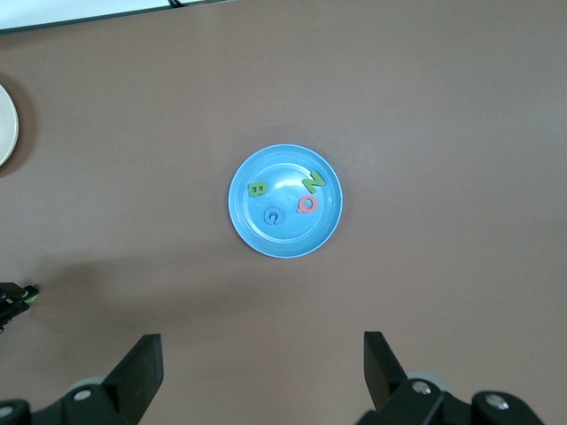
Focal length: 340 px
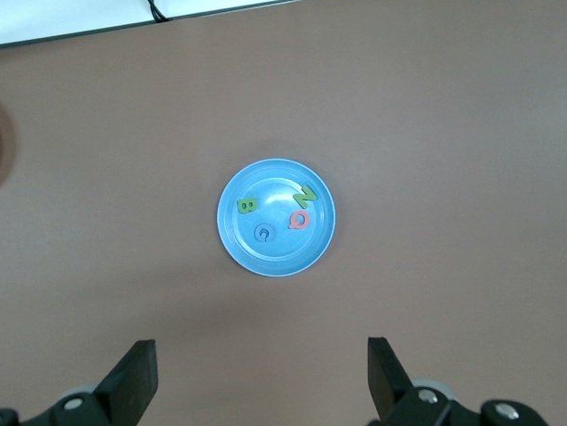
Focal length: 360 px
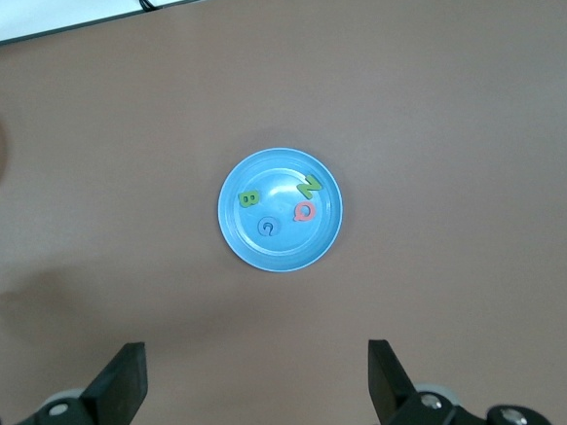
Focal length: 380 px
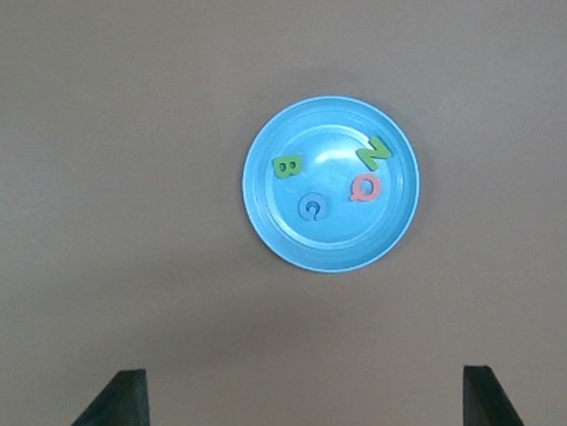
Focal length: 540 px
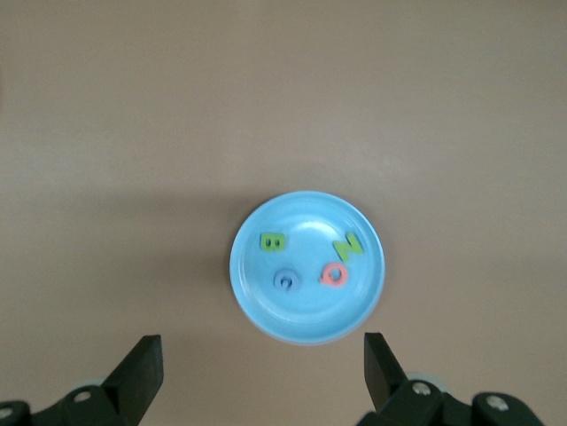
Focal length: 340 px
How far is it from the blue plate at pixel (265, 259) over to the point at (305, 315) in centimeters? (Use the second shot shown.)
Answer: 12.3 cm
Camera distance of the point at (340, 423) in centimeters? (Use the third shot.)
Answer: 63.0 cm
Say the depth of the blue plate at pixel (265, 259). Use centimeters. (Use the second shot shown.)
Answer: 61.5 cm
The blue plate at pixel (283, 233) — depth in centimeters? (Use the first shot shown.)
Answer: 61.6 cm
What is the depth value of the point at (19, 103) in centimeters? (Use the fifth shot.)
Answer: 45.0 cm
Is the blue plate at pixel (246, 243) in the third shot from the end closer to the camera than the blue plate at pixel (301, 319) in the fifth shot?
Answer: no
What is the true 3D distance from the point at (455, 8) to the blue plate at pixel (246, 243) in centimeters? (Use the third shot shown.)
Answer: 51.9 cm
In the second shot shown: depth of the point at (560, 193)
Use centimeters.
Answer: 63.2 cm
